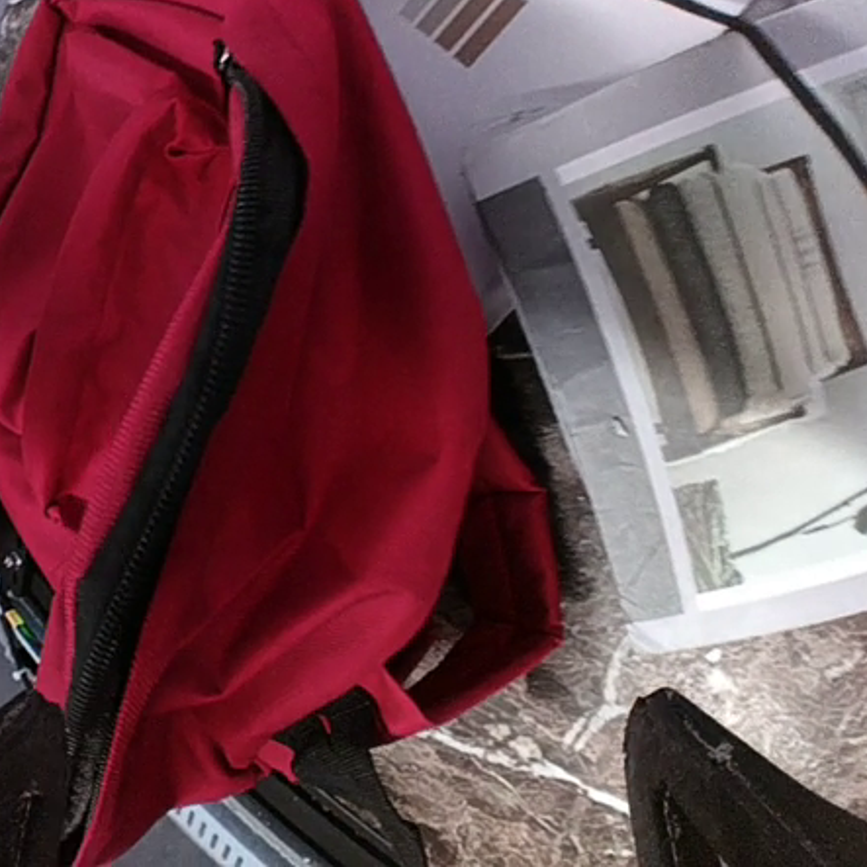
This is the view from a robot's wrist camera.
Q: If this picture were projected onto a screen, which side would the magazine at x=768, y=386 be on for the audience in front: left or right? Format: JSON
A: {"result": "right"}
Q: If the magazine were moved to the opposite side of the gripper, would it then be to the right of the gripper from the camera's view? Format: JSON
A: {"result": "no"}
